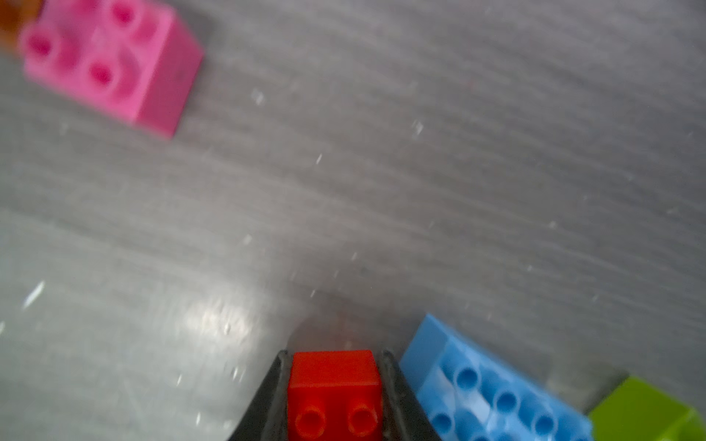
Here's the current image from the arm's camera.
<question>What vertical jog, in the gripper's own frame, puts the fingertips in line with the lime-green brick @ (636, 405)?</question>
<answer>2.0 cm down.</answer>
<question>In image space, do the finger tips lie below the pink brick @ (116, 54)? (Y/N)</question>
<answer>Y.</answer>
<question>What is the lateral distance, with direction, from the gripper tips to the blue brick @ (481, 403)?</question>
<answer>4.4 cm right.</answer>
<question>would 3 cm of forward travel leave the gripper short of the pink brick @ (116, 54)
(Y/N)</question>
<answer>N.</answer>
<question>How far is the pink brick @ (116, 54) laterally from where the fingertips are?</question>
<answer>6.2 cm left.</answer>
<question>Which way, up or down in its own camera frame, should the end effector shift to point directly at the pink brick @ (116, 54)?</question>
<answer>Up.</answer>
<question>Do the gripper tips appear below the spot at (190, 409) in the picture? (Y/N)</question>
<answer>N.</answer>
